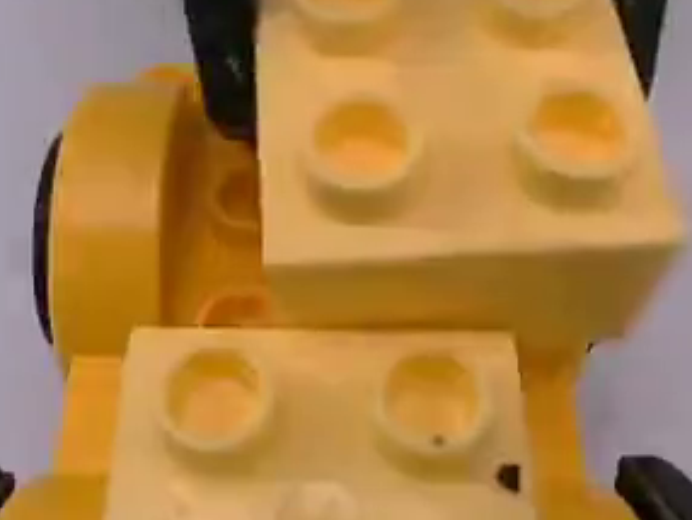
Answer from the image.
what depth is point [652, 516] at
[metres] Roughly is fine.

0.09 m

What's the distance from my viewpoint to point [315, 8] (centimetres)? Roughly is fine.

8 cm

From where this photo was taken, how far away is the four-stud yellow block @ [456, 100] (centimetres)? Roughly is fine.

8 cm

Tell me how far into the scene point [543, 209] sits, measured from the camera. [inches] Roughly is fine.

3 in

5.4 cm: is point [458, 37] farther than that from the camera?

Yes

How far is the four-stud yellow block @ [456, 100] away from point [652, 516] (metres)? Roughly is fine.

0.04 m

